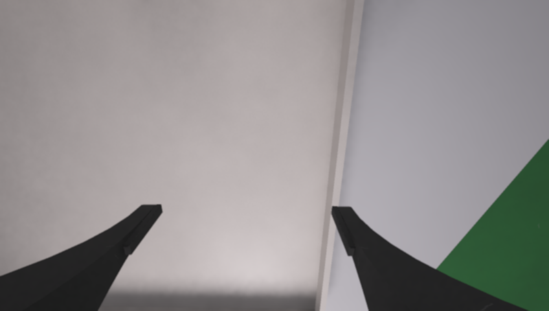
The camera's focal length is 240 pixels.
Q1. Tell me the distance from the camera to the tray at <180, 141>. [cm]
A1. 14cm

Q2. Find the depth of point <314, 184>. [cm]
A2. 15cm

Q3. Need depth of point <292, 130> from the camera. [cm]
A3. 14cm

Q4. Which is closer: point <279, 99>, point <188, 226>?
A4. Point <279, 99>

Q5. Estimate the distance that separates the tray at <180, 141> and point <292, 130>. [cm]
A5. 7cm

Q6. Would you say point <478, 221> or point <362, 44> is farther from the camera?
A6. Point <478, 221>

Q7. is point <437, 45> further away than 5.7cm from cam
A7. Yes

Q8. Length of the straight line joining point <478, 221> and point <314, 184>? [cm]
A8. 12cm

